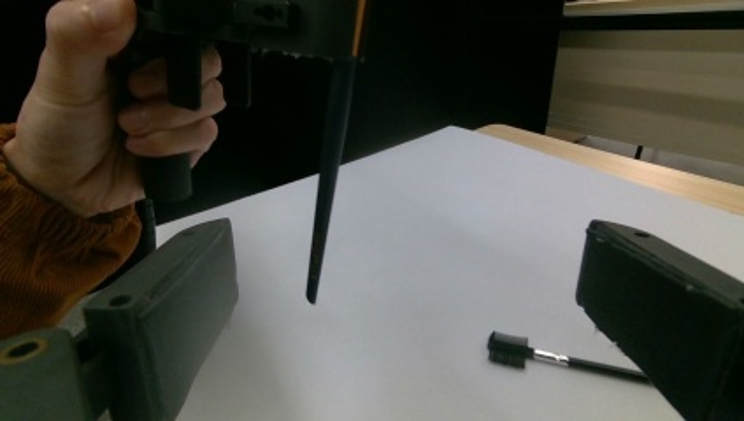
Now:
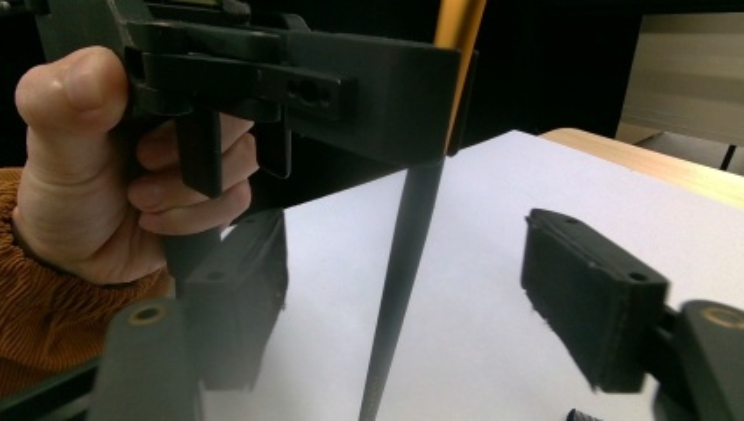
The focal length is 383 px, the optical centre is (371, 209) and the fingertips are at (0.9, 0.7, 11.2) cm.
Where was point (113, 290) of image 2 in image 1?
[92, 223]
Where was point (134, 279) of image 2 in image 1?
[114, 209]
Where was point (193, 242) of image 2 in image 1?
[166, 176]
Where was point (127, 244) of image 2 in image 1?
[110, 172]
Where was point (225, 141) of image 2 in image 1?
[203, 75]
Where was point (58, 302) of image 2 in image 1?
[45, 229]
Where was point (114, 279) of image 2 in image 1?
[97, 208]
